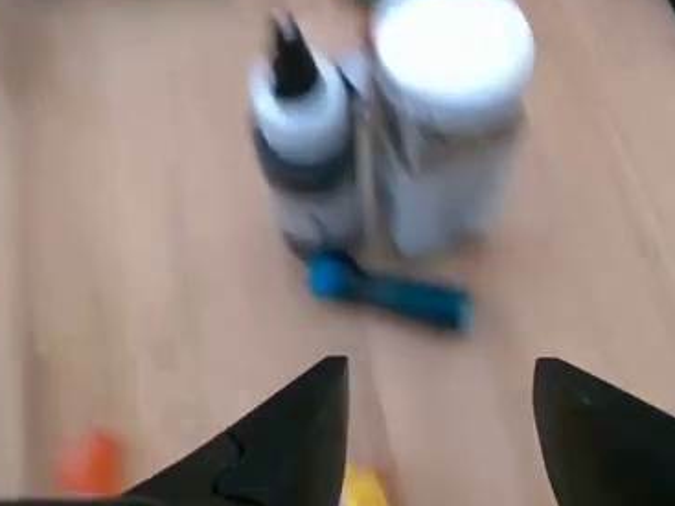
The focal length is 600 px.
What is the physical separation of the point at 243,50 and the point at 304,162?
14.7 cm

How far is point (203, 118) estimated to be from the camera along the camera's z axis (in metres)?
0.29

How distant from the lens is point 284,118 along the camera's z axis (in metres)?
0.18

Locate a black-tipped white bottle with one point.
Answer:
(298,124)

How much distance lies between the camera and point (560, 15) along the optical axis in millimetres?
311

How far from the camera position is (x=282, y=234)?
0.880 feet

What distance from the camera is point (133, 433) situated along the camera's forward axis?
9.36 inches

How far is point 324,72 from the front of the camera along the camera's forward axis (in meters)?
0.18

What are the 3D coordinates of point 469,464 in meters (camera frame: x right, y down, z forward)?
(0.052, 0.083, 0.225)

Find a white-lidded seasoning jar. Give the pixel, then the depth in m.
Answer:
(446, 105), 0.169 m

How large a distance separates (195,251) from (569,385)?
20.6 centimetres

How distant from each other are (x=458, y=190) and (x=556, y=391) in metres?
0.13

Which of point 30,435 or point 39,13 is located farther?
point 39,13

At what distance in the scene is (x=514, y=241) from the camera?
262 millimetres

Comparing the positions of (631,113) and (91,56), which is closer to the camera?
(631,113)

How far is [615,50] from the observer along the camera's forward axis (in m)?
0.30

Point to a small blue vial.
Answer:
[390, 293]

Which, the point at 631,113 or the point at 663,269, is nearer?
the point at 663,269

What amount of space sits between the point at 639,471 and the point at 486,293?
19.0 cm

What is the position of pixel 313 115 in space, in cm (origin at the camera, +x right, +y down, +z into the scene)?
(-0.7, -4.0, 17.9)
